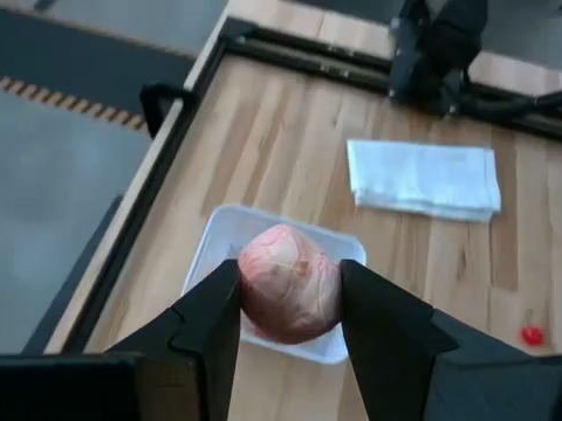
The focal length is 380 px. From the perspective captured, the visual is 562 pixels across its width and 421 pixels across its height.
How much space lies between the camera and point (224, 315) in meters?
0.074

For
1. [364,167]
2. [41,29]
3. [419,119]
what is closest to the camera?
[364,167]

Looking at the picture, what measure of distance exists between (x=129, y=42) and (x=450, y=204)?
6.006 feet

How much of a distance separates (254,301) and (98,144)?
1734 millimetres

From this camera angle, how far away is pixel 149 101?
61.0 cm

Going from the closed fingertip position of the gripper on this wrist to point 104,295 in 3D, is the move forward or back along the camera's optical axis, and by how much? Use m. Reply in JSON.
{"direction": "forward", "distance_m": 0.371}

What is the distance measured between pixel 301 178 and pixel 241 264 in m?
0.502

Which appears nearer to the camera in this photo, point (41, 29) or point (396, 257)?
point (396, 257)

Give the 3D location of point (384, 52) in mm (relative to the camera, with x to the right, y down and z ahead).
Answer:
(196, -301, 731)

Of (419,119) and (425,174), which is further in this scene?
(419,119)

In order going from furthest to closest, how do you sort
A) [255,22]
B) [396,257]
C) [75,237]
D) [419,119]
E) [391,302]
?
[75,237], [255,22], [419,119], [396,257], [391,302]

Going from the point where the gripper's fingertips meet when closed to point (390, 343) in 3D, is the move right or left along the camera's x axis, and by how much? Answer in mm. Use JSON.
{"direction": "right", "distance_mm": 17}

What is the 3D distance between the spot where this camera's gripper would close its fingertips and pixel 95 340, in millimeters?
448

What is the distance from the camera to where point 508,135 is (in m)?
0.680

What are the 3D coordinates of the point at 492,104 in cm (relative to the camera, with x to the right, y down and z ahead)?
(36.5, -18.3, 67.3)

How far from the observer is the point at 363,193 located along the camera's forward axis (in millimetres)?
577

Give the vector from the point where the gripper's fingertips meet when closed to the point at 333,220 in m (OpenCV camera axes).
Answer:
(0.072, -0.005, 0.461)

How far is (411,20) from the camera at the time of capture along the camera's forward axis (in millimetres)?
742

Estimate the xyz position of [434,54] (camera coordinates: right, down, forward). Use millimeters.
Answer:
(240, -244, 605)

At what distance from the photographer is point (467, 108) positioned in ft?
2.219

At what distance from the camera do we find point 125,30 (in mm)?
1908

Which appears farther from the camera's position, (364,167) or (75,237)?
(75,237)

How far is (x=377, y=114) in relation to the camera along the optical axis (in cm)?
67.2

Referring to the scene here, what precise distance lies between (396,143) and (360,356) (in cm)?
59.2

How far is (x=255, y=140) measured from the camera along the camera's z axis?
620mm

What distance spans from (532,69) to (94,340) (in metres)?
0.889

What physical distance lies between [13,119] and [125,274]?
1567 millimetres
